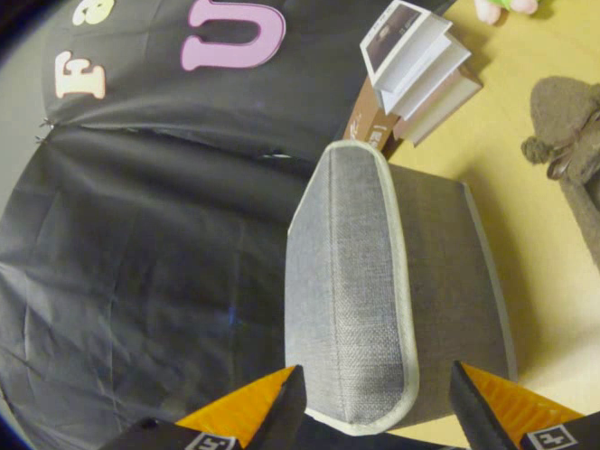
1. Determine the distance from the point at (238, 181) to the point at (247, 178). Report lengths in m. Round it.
0.03 metres
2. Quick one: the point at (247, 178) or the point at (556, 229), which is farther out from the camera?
The point at (247, 178)
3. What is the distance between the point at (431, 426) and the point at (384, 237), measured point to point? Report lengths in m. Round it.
0.32 metres
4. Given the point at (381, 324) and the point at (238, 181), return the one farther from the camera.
The point at (238, 181)
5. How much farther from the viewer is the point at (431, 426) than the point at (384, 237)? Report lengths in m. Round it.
0.08 metres
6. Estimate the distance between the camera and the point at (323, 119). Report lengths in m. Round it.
0.98 metres
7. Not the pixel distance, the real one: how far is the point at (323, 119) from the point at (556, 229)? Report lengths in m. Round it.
0.91 metres
